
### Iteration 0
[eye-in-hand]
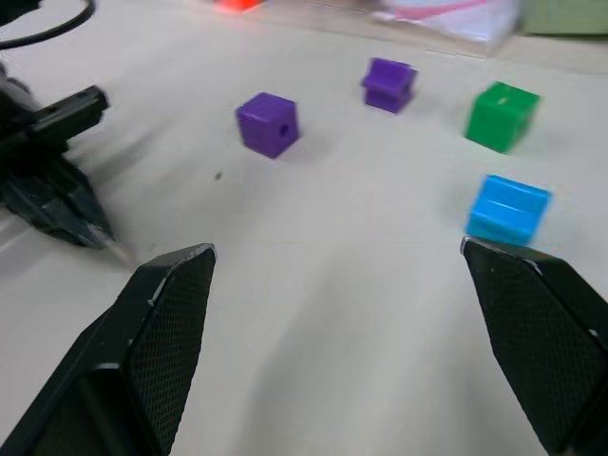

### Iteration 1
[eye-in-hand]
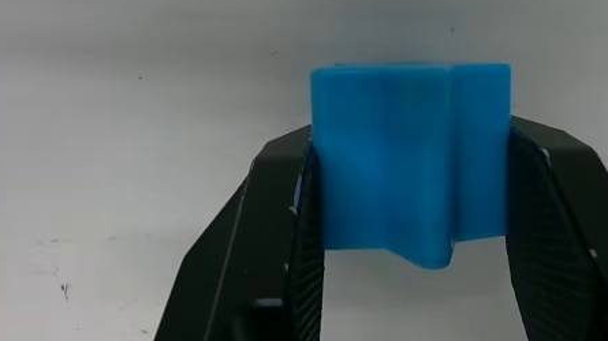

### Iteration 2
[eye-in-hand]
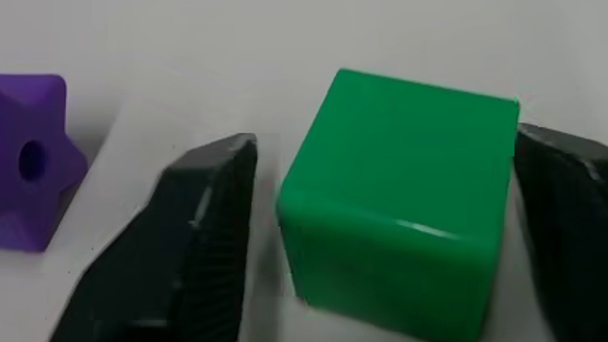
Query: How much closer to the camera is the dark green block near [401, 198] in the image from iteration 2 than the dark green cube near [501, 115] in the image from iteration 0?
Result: 14 centimetres.
